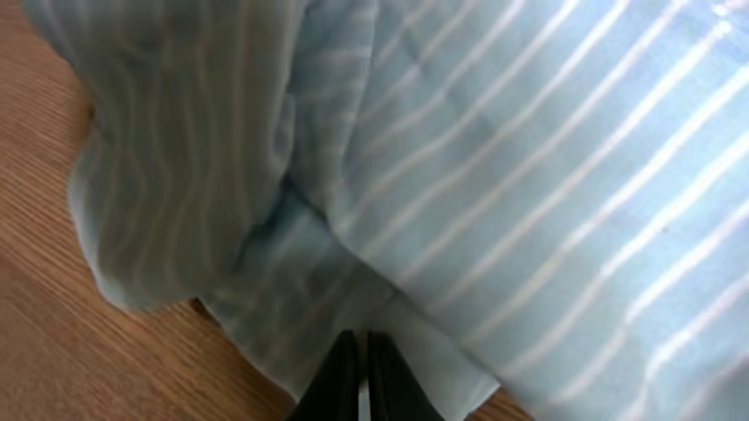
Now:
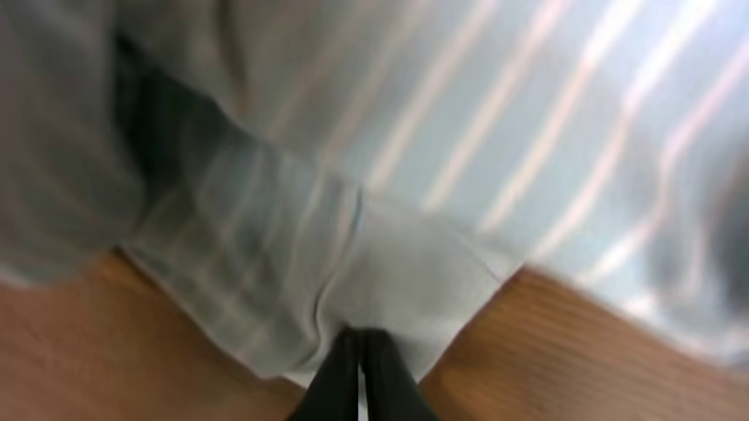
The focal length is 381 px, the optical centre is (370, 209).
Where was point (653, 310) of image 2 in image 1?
out of view
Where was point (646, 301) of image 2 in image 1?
out of view
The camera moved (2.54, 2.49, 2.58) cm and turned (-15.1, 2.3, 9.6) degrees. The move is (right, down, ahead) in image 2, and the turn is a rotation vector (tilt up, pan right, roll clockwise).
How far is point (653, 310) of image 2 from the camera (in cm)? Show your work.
In image 1: out of view, so can't triangulate
Depth: about 8.3 cm
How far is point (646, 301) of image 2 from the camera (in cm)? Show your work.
In image 1: out of view, so can't triangulate
Depth: about 8.4 cm
